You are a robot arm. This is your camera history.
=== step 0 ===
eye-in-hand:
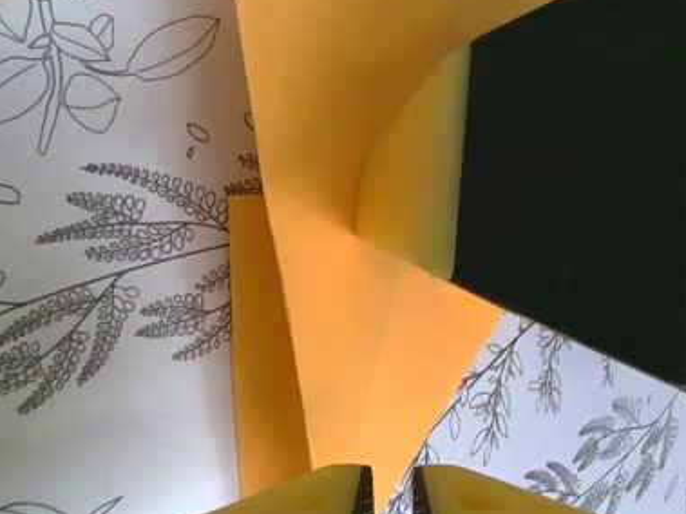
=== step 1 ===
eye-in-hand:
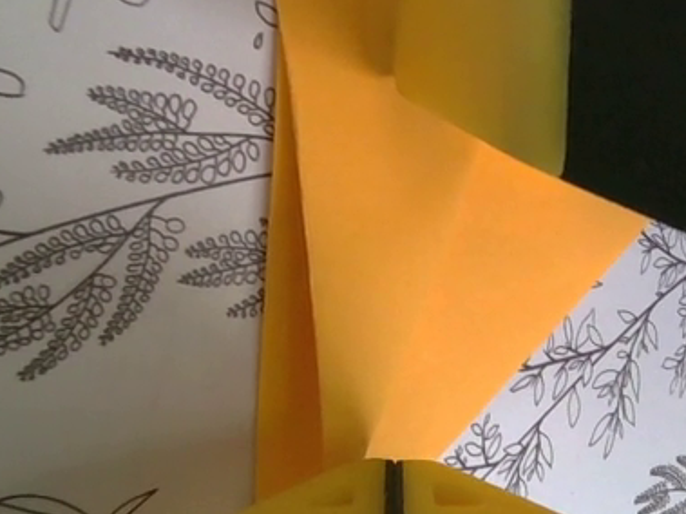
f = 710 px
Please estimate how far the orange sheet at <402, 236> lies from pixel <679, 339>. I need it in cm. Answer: Approx. 8.1 cm.
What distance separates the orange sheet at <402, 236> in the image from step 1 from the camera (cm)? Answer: Approx. 10.6 cm.
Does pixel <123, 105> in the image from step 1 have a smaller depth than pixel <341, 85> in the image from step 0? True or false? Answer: True.
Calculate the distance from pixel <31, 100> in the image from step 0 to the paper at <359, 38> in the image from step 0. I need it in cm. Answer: Approx. 6.0 cm.
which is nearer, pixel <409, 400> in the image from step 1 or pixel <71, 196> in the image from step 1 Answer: Pixel <71, 196> in the image from step 1.
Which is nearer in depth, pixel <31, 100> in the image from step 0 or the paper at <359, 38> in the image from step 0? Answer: Pixel <31, 100> in the image from step 0.
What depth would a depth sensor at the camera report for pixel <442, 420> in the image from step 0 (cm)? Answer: Approx. 16.5 cm.
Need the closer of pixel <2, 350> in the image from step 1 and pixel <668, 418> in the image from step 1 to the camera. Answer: Pixel <2, 350> in the image from step 1.
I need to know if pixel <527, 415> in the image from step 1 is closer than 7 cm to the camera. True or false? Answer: False.
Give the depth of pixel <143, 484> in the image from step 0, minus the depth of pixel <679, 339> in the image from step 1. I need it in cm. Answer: -2.8 cm.
